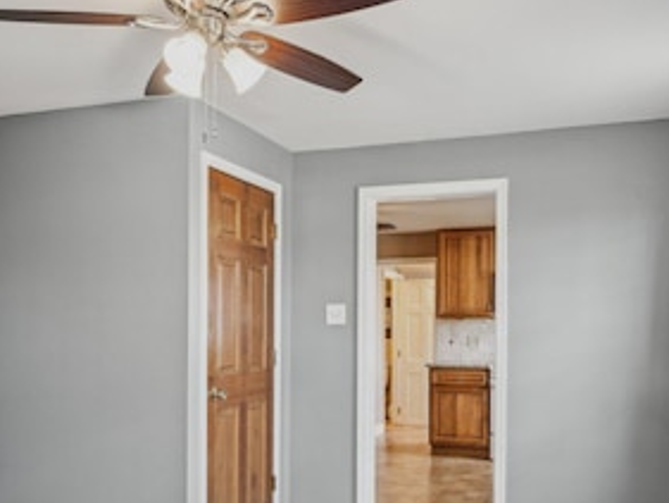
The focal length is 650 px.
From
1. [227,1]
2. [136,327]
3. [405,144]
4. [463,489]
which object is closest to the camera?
[227,1]

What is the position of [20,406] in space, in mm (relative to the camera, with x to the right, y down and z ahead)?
(-1645, 836, 3501)

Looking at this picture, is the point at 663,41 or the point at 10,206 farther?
the point at 10,206

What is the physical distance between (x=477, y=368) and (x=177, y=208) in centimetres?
401

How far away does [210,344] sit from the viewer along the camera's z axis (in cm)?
337

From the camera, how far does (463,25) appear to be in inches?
98.4

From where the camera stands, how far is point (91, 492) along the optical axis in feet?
10.7

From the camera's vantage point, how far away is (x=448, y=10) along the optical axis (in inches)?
94.3

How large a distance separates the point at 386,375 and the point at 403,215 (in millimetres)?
3181

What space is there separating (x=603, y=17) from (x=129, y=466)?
286cm

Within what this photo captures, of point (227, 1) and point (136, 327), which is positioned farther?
point (136, 327)

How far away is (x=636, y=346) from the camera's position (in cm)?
346

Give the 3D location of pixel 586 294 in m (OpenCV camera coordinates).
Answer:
(1.43, 0.25, 3.59)

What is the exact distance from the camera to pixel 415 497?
4790 millimetres

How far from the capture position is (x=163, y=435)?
3.16m

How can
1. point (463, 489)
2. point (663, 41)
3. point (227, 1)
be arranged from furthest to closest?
1. point (463, 489)
2. point (663, 41)
3. point (227, 1)

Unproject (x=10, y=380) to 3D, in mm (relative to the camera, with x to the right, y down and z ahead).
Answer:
(-1705, 703, 3541)

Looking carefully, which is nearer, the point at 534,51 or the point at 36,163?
the point at 534,51

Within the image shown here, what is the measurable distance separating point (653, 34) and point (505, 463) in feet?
7.64

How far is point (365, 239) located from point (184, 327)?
1.38 m

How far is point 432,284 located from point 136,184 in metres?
5.83

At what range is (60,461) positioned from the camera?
3.36 m

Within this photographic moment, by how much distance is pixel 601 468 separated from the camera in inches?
135
